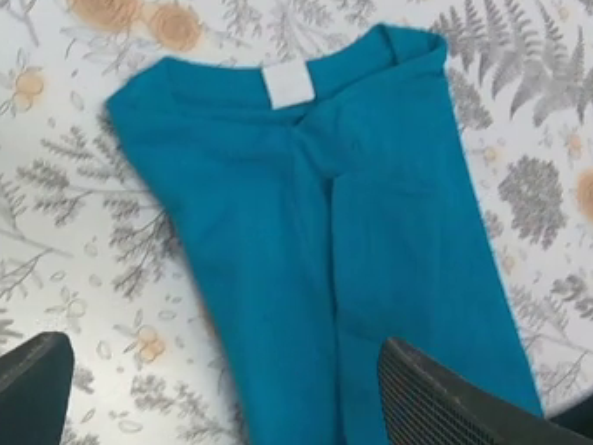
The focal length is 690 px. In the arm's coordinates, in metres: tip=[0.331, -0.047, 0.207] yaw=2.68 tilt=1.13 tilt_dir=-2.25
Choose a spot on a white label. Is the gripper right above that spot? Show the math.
White label: at (286, 79)
Spot straight below the gripper: (60, 384)
Offset right in the image ≈ 0.117 m
Offset up in the image ≈ 0.173 m
Image right, in the arm's axes = (cos(yaw), sin(yaw)) = (cos(2.68), sin(2.68)) = (-0.895, 0.445)
Image up, in the arm's axes = (-sin(yaw), cos(yaw)) = (-0.445, -0.895)
Move = offset right × image right + offset up × image up = 0.117 × (-0.895, 0.445) + 0.173 × (-0.445, -0.895) = (-0.182, -0.103) m
Target = tip + move = (0.331, -0.047) + (-0.182, -0.103) = (0.149, -0.150) m
Length of the move = √((-0.182)² + (-0.103)²) = 0.209 m
Lined up (within 0.02 m)? 0.209 ≥ 0.02, so no
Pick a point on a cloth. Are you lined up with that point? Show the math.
Cloth: at (327, 212)
Spot straight below the gripper: (60, 384)
Offset right in the image ≈ 0.139 m
Offset up in the image ≈ 0.096 m
Image right, in the arm's axes = (cos(yaw), sin(yaw)) = (cos(2.68), sin(2.68)) = (-0.895, 0.445)
Image up, in the arm's axes = (-sin(yaw), cos(yaw)) = (-0.445, -0.895)
Move = offset right × image right + offset up × image up = 0.139 × (-0.895, 0.445) + 0.096 × (-0.445, -0.895) = (-0.167, -0.024) m
Target = tip + move = (0.331, -0.047) + (-0.167, -0.024) = (0.164, -0.071) m
Length of the move = √((-0.167)² + (-0.024)²) = 0.169 m
Lined up (within 0.02 m)? 0.169 ≥ 0.02, so no
